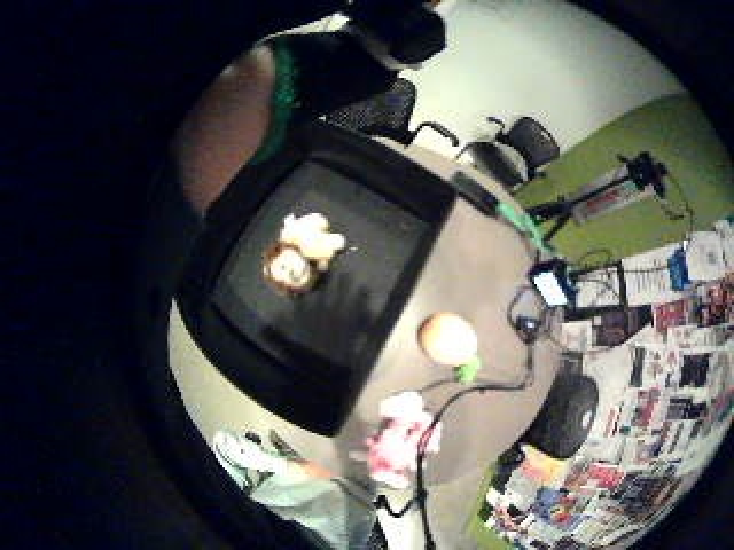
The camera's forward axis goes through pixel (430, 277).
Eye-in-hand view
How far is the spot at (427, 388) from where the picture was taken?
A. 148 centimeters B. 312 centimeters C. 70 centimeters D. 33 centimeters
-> D.
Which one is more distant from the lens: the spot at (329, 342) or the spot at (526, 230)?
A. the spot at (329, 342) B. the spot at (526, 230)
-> B.
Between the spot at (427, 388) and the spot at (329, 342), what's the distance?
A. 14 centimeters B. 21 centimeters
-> B.
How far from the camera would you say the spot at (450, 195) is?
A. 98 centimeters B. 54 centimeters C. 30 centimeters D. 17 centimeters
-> C.
